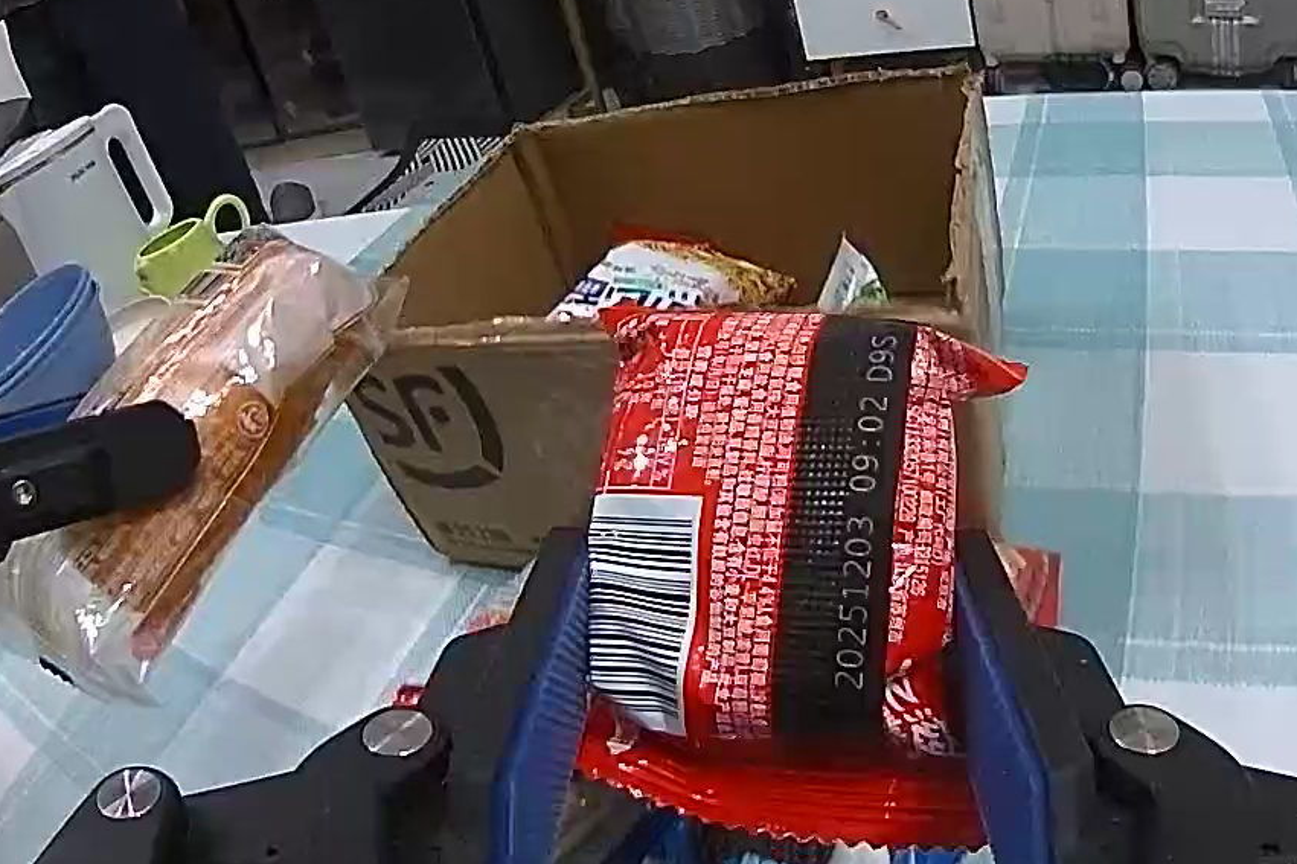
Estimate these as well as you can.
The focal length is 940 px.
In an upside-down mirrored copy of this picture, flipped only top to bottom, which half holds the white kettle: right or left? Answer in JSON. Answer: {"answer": "left"}
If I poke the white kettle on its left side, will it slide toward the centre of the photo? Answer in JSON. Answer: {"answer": "yes"}
